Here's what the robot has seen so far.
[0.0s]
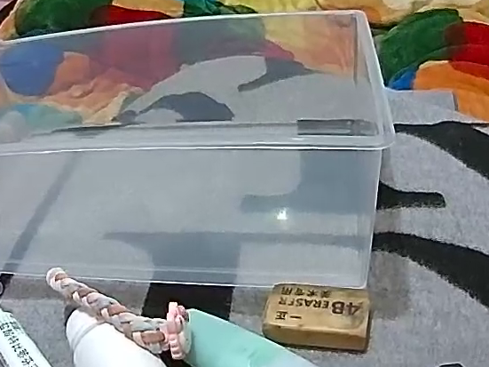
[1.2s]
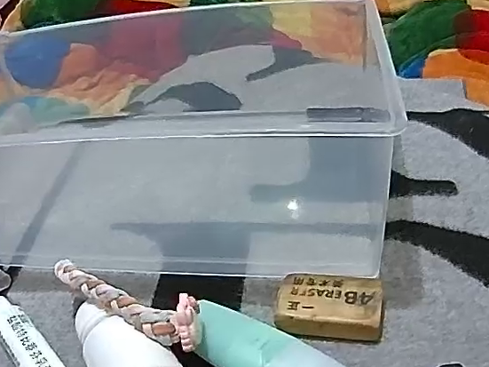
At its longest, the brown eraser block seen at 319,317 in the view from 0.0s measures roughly 40 mm.
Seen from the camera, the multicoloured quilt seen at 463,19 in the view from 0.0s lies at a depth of 650 mm.
